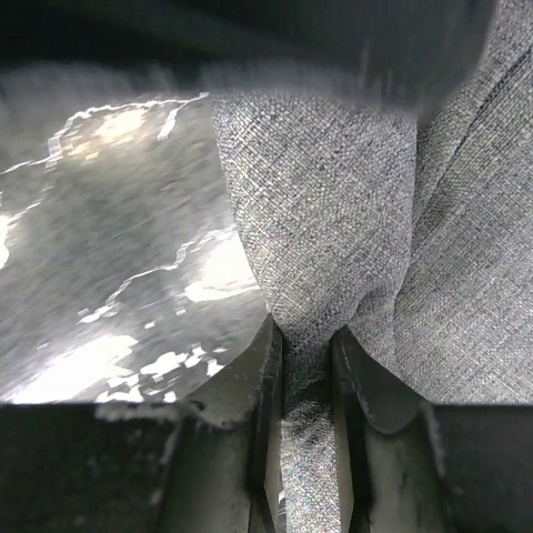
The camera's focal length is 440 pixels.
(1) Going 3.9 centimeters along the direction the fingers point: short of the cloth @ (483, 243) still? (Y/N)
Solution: N
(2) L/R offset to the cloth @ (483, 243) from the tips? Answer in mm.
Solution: right 57 millimeters
